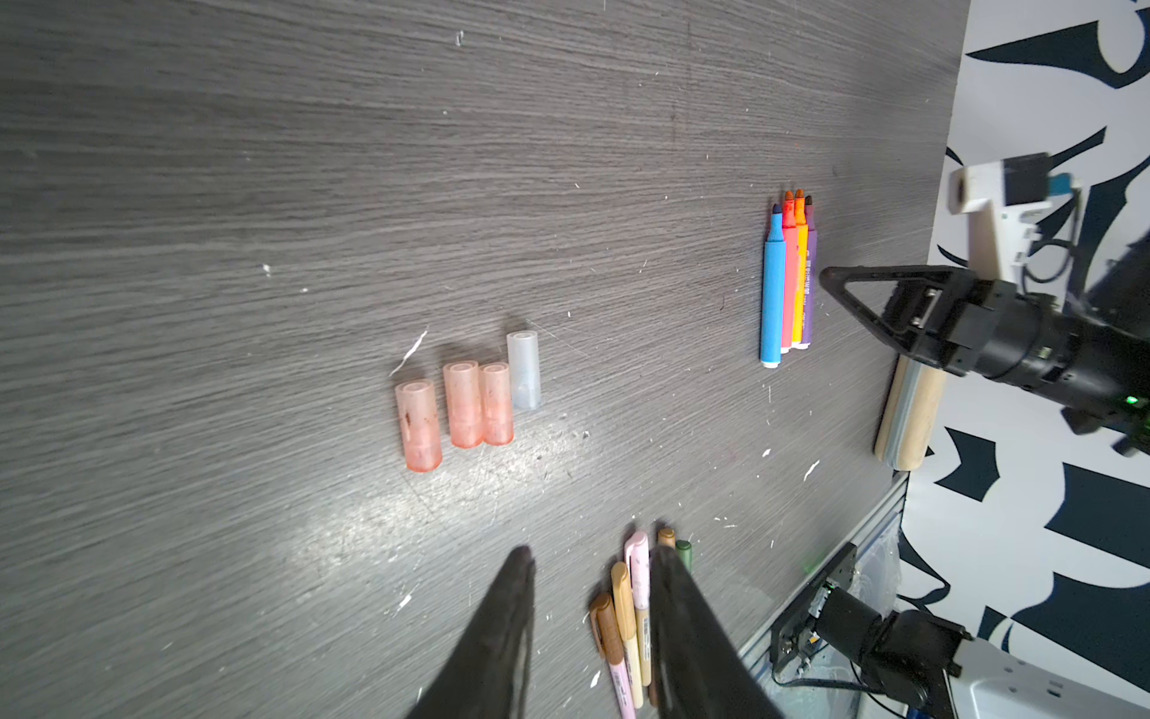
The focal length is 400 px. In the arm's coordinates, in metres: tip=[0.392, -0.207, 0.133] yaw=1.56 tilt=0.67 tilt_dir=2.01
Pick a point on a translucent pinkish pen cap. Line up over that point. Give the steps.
Translucent pinkish pen cap: pixel (413, 393)
Spot straight below the gripper: (442, 424)
Error right in the picture ≈ -0.011 m
Error up in the picture ≈ 0.017 m
Picture right, in the arm's axes = (cos(yaw), sin(yaw)) = (cos(1.56), sin(1.56)) = (0.011, 1.000)
Picture up, in the arm's axes = (-sin(yaw), cos(yaw)) = (-1.000, 0.011)
Move = error right × picture right + error up × picture up = -0.011 × (0.011, 1.000) + 0.017 × (-1.000, 0.011) = (-0.017, -0.011) m
New position = tip + move = (0.392, -0.207) + (-0.017, -0.011) = (0.375, -0.218) m
Distance to move = √((-0.017)² + (-0.011)²) = 0.02025 m
Lined up to begin with (within 0.02 m)? 0.02025 ≥ 0.02, so no
